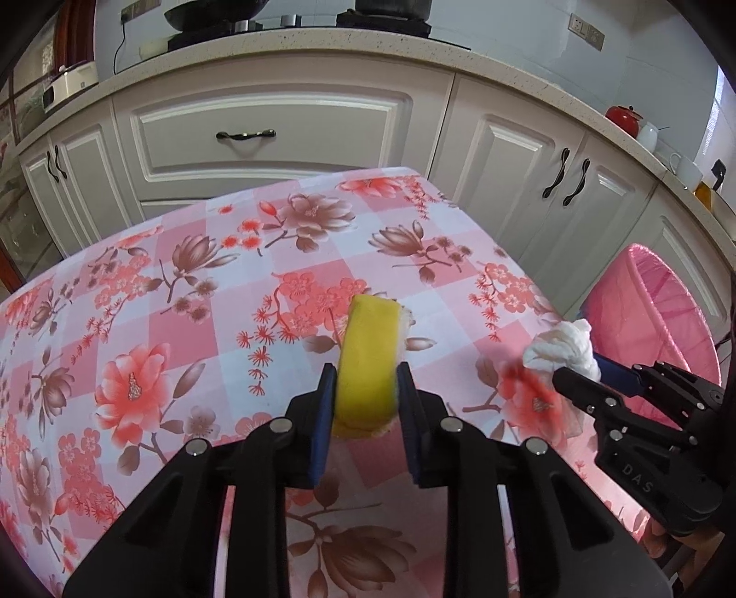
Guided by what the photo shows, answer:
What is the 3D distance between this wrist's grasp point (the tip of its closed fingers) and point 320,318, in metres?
0.079

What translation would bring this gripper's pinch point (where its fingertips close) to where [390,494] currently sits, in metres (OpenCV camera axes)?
(0.014, 0.072, 0.001)

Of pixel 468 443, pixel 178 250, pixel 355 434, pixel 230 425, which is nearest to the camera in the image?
pixel 468 443

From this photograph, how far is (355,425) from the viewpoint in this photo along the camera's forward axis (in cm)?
10.9

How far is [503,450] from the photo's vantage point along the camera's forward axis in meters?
0.069

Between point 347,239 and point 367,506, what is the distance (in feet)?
0.699

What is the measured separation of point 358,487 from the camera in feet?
0.434

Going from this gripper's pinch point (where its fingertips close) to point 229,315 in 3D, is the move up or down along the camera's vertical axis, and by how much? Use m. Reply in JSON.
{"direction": "up", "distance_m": 0.025}

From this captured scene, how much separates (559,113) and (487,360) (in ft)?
1.655

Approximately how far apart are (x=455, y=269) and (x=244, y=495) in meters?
0.239

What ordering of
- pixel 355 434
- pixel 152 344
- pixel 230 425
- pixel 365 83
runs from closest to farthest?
pixel 355 434 < pixel 230 425 < pixel 152 344 < pixel 365 83

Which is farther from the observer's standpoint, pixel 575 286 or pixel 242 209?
pixel 575 286

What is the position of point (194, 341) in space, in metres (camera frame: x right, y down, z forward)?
(-0.122, 0.027, 0.173)

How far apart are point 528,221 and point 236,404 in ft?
2.182

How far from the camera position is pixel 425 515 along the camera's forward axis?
12.4 cm

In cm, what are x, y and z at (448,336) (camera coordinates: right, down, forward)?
(6.0, 2.5, 20.3)

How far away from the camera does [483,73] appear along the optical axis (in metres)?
0.310

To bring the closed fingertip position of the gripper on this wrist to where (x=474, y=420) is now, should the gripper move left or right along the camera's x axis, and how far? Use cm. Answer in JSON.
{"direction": "right", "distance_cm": 7.0}

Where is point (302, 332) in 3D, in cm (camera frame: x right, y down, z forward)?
(-4.4, 2.0, 19.1)

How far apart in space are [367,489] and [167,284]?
218 mm

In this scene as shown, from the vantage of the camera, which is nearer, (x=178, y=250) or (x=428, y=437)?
(x=428, y=437)

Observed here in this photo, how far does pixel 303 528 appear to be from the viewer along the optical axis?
113mm

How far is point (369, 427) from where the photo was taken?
4.32 inches

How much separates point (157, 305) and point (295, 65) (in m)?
0.431

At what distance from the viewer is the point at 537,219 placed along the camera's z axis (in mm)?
555

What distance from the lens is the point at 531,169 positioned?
0.461m

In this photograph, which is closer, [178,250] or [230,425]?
[230,425]
